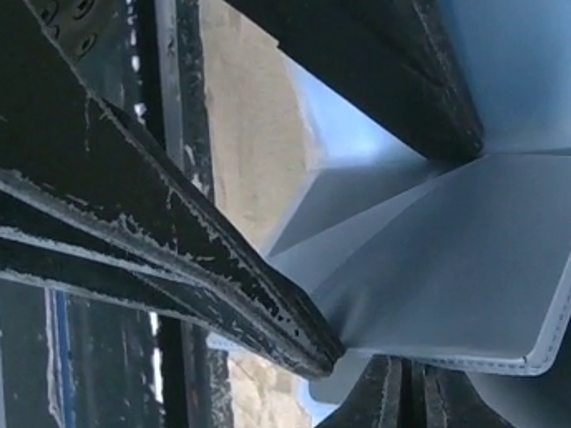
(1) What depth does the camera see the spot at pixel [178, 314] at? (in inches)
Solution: Somewhere near 5.7 inches.
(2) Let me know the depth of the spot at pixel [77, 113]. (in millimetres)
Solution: Estimated at 97 millimetres.
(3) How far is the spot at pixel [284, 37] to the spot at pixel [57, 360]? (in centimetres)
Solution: ~20.1 centimetres
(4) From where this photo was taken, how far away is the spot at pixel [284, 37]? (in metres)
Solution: 0.170 metres or so.
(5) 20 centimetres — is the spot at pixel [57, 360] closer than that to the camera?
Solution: No
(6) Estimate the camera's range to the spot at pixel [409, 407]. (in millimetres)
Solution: Around 105 millimetres.
